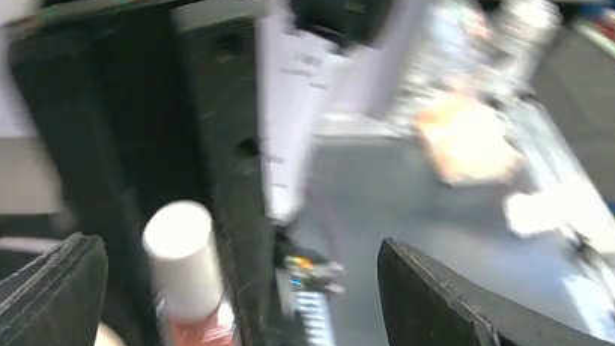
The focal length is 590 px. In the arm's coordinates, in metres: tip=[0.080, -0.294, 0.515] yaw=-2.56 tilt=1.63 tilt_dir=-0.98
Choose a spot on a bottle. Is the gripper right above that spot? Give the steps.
Bottle: at (197, 322)
Spot straight below the gripper: (234, 303)
Error right in the picture ≈ -0.010 m
Error up in the picture ≈ -0.008 m
Picture right, in the arm's axes = (cos(yaw), sin(yaw)) = (cos(-2.56), sin(-2.56)) = (-0.836, -0.549)
Picture up, in the arm's axes = (-sin(yaw), cos(yaw)) = (0.549, -0.836)
Move = error right × picture right + error up × picture up = -0.010 × (-0.836, -0.549) + (-0.008) × (0.549, -0.836) = (0.004, 0.012) m
Goal = tip + move = (0.080, -0.294) + (0.004, 0.012) = (0.084, -0.282) m
Length of the move = √(0.004² + 0.012²) = 0.013 m
Lined up (within 0.02 m)? 0.013 < 0.02, so yes
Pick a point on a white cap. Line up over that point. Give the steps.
White cap: at (178, 238)
Spot straight below the gripper: (234, 303)
Error right in the picture ≈ -0.016 m
Error up in the picture ≈ 0.000 m
Picture right, in the arm's axes = (cos(yaw), sin(yaw)) = (cos(-2.56), sin(-2.56)) = (-0.836, -0.549)
Picture up, in the arm's axes = (-sin(yaw), cos(yaw)) = (0.549, -0.836)
Move = error right × picture right + error up × picture up = -0.016 × (-0.836, -0.549) + 0.000 × (0.549, -0.836) = (0.013, 0.009) m
Goal = tip + move = (0.080, -0.294) + (0.013, 0.009) = (0.093, -0.285) m
Length of the move = √(0.013² + 0.009²) = 0.016 m
Lined up to begin with (within 0.02 m)? 0.016 < 0.02, so yes
